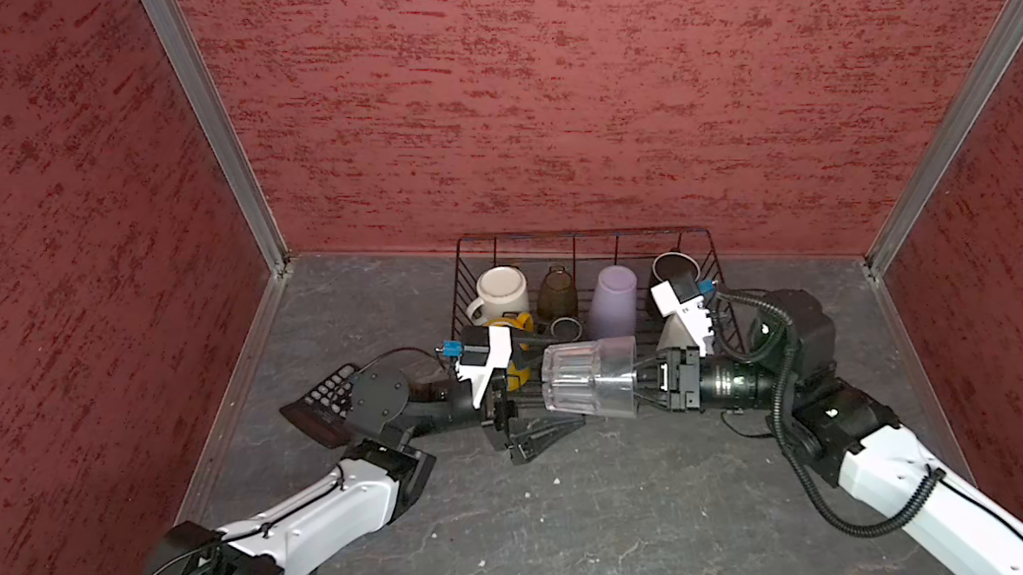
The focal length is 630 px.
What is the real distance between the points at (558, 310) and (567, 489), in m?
0.30
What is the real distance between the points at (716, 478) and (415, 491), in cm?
49.4
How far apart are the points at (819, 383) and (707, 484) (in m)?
0.40
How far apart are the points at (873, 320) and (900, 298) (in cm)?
13.1
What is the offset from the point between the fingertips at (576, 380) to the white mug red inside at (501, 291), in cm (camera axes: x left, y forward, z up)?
11.1, 37.2, 11.1
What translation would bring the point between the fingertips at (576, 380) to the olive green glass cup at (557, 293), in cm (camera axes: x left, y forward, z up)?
1.7, 38.0, 10.9
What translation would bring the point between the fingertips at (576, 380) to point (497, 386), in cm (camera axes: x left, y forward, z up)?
8.4, -1.0, -0.5
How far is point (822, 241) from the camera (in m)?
1.26
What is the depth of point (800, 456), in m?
0.57
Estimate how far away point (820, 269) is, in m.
1.25
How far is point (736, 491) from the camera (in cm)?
93.4
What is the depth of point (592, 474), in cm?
95.0
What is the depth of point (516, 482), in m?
0.94
